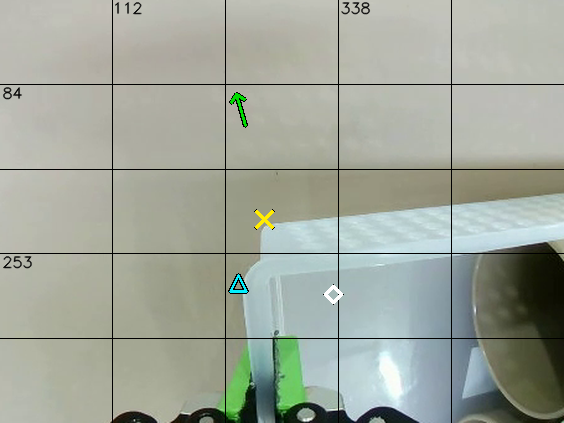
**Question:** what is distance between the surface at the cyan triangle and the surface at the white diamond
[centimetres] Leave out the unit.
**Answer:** 4.8

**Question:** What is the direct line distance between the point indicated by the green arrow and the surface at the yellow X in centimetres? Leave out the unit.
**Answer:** 6.0

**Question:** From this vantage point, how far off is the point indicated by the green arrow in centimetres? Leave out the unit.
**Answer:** 19.9

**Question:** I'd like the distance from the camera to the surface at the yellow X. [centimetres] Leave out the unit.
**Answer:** 21.4

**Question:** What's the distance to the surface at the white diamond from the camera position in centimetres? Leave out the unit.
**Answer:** 21.8

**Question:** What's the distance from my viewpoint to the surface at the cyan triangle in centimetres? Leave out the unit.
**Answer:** 22.2

